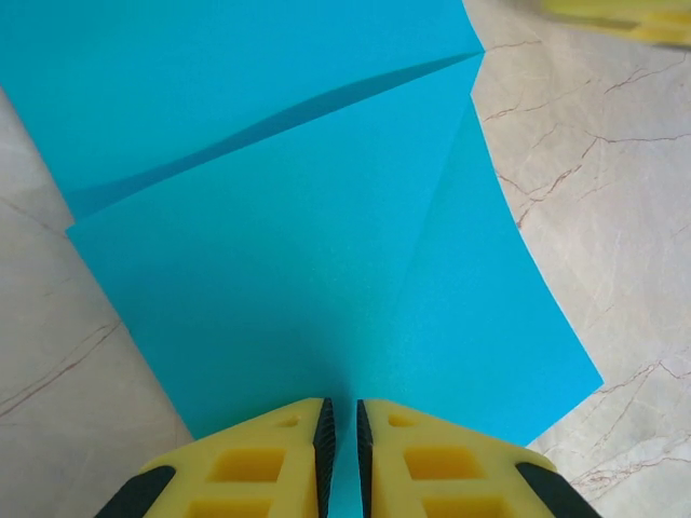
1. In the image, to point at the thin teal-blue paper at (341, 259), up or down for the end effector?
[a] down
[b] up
[b]
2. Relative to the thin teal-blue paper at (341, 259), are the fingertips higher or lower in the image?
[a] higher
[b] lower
[b]
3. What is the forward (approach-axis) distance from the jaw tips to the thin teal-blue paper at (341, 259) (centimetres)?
1.5 centimetres.
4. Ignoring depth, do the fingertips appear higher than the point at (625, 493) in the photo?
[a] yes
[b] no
[a]
